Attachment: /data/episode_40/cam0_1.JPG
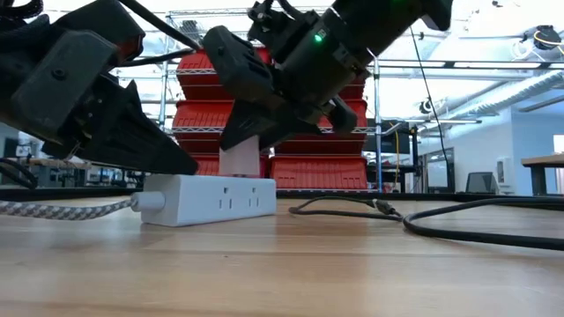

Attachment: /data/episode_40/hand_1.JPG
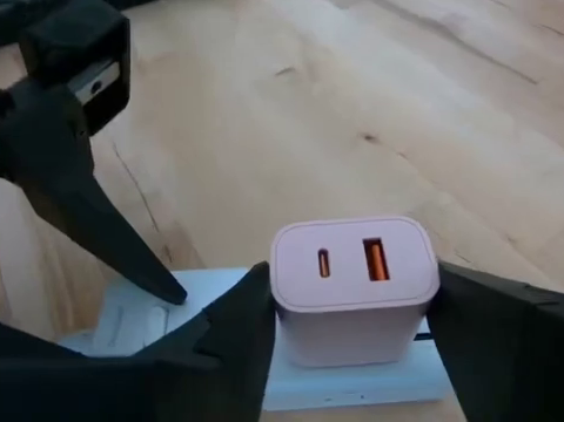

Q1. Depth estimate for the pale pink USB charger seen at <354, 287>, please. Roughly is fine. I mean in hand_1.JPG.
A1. 9 centimeters

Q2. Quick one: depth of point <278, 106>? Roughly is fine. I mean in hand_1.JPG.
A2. 27 centimeters

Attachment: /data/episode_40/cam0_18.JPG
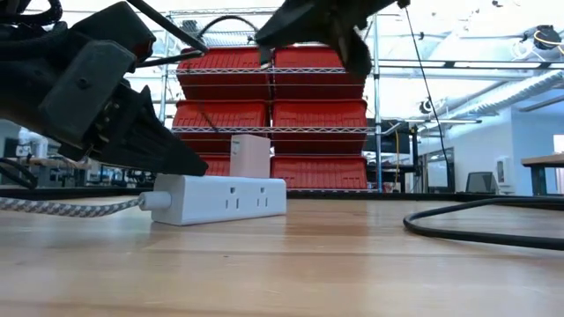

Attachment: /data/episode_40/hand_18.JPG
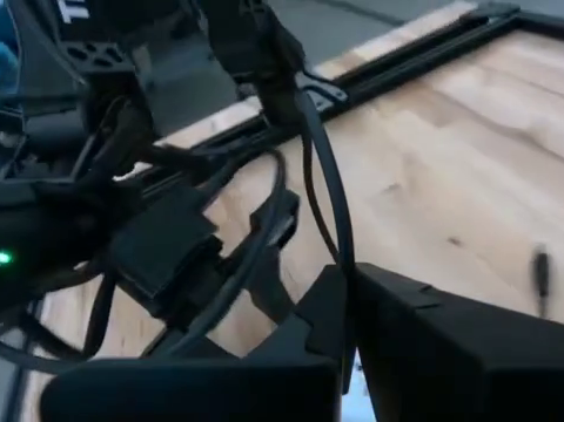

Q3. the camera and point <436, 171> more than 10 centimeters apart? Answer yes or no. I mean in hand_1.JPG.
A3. yes

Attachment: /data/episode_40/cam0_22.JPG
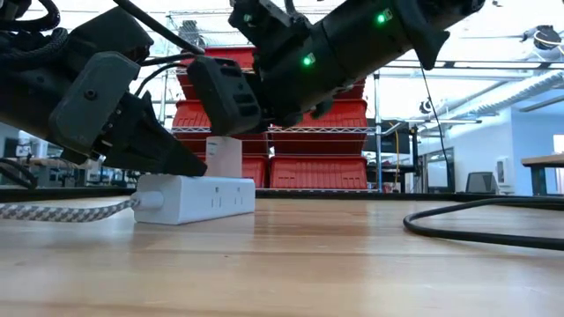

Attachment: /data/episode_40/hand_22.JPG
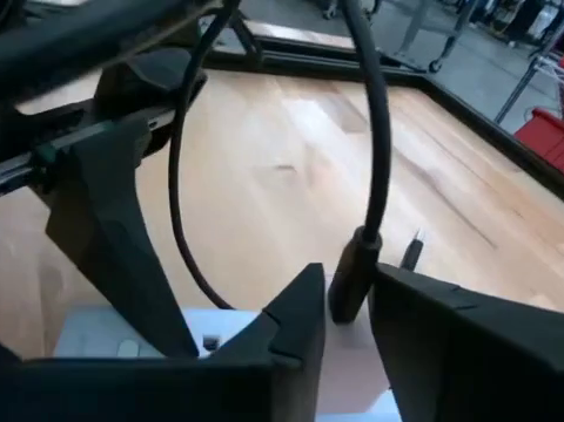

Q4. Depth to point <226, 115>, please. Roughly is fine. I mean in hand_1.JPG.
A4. 27 centimeters

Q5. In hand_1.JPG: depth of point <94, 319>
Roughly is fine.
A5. 18 centimeters

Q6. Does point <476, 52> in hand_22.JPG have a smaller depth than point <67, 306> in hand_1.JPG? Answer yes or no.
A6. no

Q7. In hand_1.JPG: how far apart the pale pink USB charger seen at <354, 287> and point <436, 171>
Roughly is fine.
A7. 16 centimeters

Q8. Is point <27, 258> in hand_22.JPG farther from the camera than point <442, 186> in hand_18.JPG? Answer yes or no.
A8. no

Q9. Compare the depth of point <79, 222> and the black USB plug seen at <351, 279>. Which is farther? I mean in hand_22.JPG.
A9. point <79, 222>

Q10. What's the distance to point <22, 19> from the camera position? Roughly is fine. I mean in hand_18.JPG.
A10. 23 centimeters

